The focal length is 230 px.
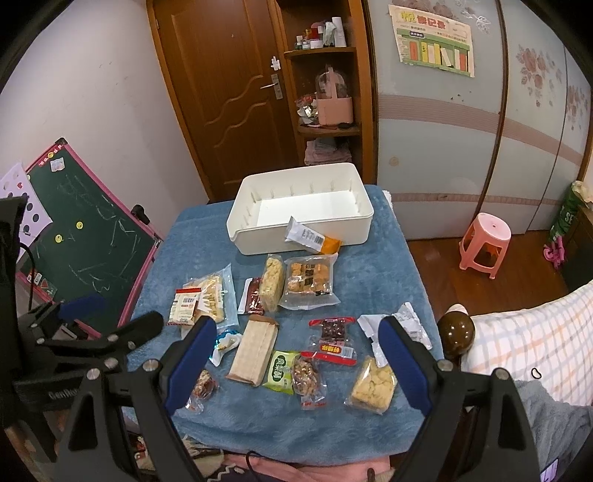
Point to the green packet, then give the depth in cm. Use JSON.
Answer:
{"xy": [282, 371], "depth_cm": 32.4}

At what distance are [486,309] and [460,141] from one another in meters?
0.931

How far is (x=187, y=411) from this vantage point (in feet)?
0.970

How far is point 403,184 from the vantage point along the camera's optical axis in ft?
3.508

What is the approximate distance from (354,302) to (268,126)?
1.510 meters

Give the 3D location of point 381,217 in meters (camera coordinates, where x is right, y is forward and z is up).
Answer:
(0.216, 0.544, 0.096)

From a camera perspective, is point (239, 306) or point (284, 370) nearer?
point (284, 370)

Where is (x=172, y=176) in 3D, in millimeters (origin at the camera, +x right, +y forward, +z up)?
(-895, 1383, 569)

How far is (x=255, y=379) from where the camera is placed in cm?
32.3

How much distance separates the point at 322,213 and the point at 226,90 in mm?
1364

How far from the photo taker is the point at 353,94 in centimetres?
83.6

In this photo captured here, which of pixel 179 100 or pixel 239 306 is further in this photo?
pixel 179 100

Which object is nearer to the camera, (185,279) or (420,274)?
(185,279)

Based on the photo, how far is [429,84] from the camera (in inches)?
25.65

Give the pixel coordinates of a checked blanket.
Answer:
(537, 334)

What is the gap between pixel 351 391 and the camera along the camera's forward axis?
277mm

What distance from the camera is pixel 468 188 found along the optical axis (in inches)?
40.04

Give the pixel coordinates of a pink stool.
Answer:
[486,243]

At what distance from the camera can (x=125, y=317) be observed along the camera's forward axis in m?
0.635

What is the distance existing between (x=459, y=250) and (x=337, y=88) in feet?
4.071
